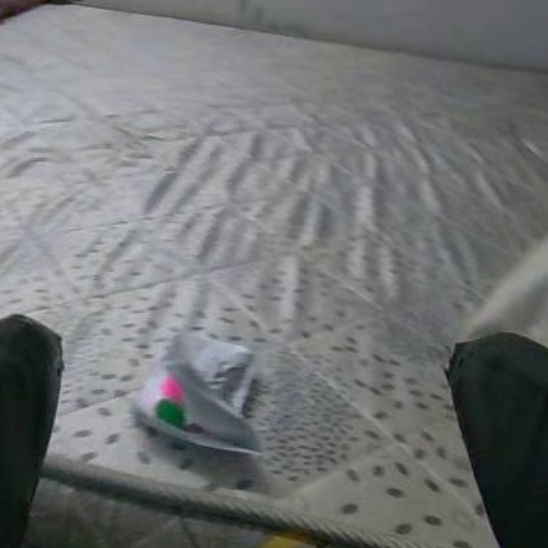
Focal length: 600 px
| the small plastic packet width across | 2.4 inches |
